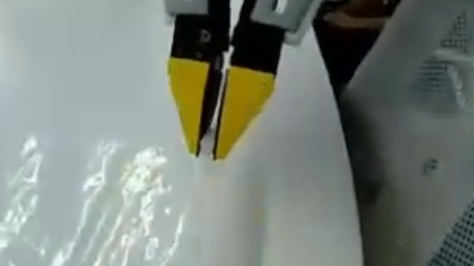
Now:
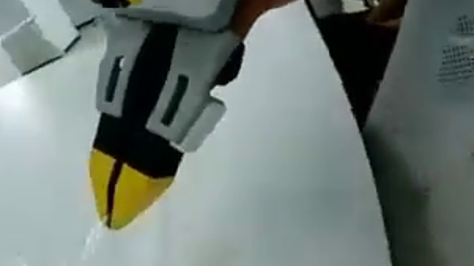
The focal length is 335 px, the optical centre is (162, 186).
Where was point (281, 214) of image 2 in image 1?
[243, 174]
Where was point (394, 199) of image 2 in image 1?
[367, 180]
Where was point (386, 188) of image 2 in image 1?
[359, 168]
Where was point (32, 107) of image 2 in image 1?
out of view
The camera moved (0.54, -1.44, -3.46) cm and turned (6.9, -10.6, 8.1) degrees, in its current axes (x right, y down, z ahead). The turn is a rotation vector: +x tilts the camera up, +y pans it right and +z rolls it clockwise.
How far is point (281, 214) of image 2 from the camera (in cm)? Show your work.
Match in image 1: (243, 174)
Lens distortion: too large to triangulate
Depth by eye ≈ 24.9 cm
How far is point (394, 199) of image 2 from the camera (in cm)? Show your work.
Match in image 1: (367, 180)
Lens distortion: too large to triangulate
Depth by eye ≈ 22.1 cm
